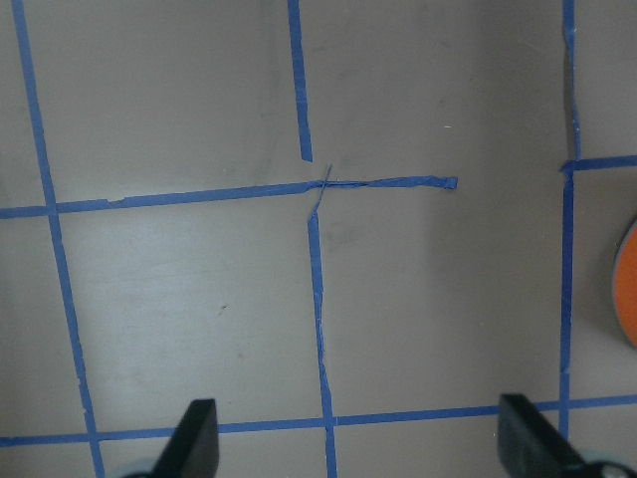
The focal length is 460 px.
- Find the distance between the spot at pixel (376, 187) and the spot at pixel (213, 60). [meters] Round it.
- roughly 0.19 m
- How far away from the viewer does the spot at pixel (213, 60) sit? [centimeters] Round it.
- I'd say 41 cm.
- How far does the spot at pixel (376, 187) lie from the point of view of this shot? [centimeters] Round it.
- Roughly 43 cm.
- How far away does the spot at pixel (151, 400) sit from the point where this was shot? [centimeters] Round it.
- 47 cm from the camera.
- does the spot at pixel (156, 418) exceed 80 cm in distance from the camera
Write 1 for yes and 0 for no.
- 0
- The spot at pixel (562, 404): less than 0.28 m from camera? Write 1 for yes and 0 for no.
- 0
